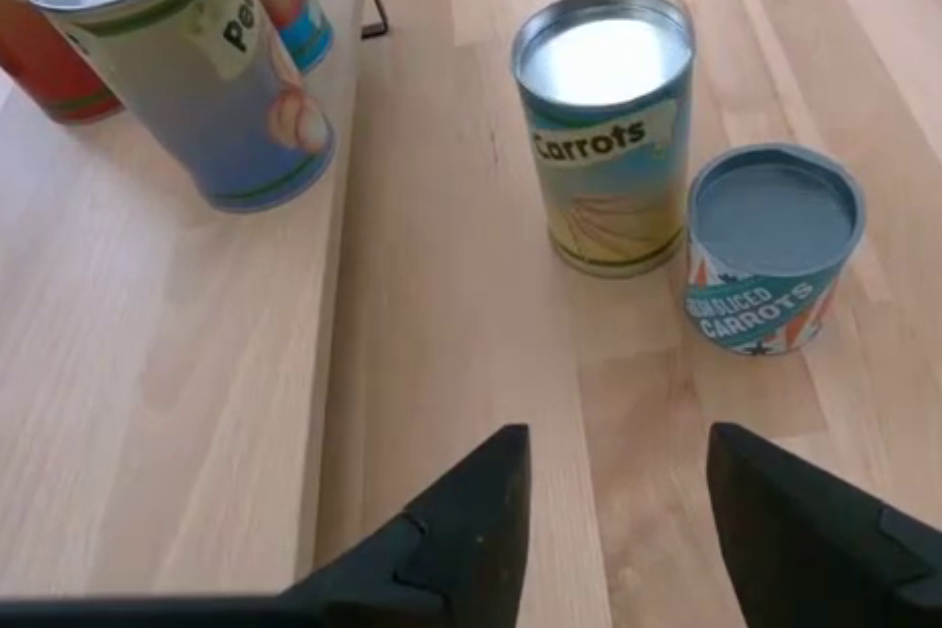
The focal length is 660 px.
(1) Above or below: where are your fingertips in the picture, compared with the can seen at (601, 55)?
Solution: Below.
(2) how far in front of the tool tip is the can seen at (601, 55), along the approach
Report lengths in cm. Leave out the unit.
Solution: 16.2
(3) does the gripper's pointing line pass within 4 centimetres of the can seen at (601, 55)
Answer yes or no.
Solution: No.
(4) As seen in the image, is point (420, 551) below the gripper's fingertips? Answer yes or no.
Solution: Yes.
